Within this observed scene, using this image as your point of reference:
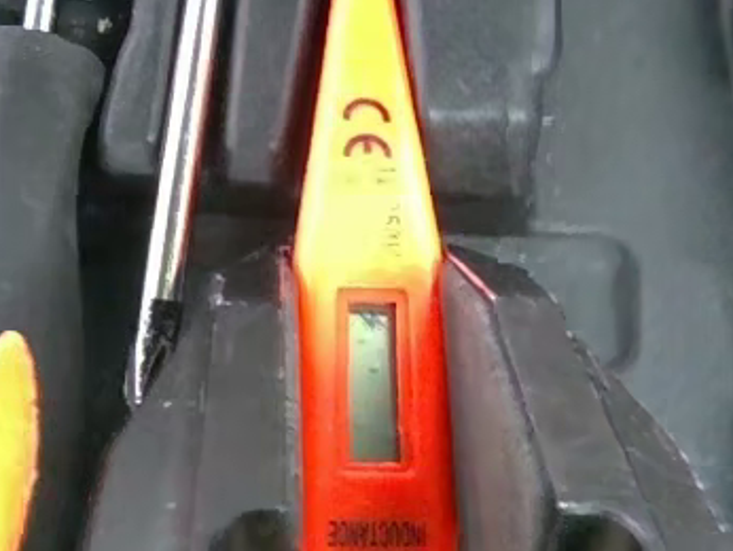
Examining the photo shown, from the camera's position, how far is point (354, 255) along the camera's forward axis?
0.09 metres

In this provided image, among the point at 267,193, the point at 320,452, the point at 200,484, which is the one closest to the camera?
the point at 200,484

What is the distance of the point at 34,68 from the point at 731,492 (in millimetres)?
102

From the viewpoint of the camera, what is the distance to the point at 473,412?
0.08m

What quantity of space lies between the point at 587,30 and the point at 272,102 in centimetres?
4.8

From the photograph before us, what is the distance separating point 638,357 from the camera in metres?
0.11

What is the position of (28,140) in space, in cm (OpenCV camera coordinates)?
(-4.1, -1.6, 9.8)

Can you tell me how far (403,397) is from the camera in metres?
0.09

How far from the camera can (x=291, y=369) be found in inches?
2.91

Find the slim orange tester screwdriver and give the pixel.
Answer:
(371, 359)

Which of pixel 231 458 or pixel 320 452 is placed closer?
pixel 231 458

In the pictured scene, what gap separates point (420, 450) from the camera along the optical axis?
3.36 inches

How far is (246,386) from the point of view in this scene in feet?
0.23

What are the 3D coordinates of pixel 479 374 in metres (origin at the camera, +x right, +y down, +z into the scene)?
(0.010, 0.009, 0.078)

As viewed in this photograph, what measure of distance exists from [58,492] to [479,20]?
0.07 m

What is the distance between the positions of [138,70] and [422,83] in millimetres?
36

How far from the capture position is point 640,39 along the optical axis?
0.12m
